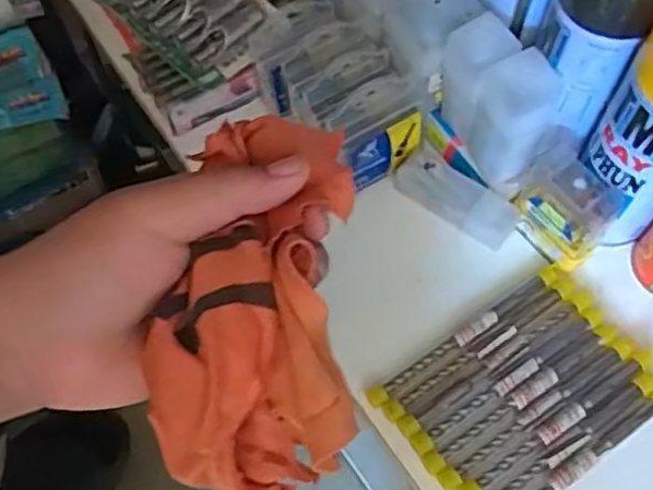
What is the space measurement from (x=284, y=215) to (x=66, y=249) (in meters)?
0.081

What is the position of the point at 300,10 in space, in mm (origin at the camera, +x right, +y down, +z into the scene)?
(-18, -170, 514)

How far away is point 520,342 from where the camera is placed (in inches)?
18.11

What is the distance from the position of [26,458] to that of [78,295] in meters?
0.574

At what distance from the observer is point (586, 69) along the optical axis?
41.6cm

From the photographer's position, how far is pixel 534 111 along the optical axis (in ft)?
1.402

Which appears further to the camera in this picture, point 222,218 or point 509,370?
point 509,370

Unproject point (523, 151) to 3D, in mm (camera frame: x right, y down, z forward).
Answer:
(133, -63, 467)

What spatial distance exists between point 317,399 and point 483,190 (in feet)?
0.928

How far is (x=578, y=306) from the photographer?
46.8cm

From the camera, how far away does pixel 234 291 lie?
25.2 cm

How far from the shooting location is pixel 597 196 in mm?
433

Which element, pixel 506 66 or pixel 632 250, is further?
pixel 632 250

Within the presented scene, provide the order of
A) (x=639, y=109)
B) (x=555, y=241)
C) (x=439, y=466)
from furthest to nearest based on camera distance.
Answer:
(x=555, y=241), (x=439, y=466), (x=639, y=109)

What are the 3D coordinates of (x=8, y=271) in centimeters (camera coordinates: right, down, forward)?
(-11.6, 1.0, 25.9)

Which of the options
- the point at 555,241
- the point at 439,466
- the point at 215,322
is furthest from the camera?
the point at 555,241

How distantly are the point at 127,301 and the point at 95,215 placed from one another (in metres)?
0.034

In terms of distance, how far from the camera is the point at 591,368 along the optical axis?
1.477 ft

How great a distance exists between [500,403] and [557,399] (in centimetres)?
3.7

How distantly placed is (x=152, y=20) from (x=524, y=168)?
0.298 m

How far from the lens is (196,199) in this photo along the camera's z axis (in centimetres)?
26.0

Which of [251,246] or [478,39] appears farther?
[478,39]

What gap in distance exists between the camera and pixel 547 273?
0.481 metres
